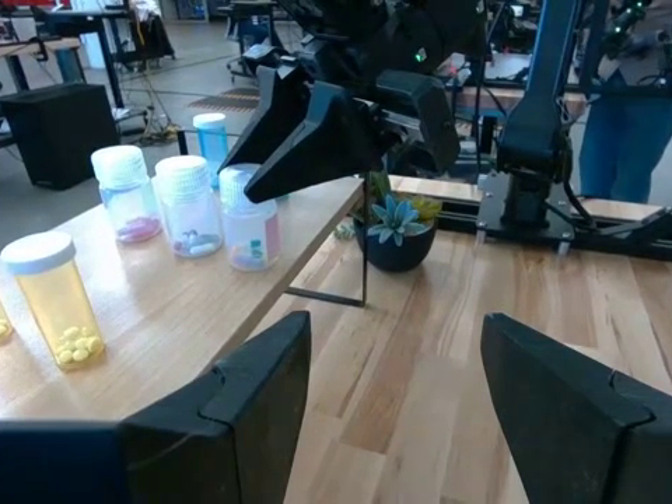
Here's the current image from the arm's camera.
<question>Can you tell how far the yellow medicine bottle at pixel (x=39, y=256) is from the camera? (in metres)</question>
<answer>It's 0.189 metres away.</answer>
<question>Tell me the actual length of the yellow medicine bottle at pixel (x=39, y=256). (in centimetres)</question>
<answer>Estimated 6.8 centimetres.</answer>
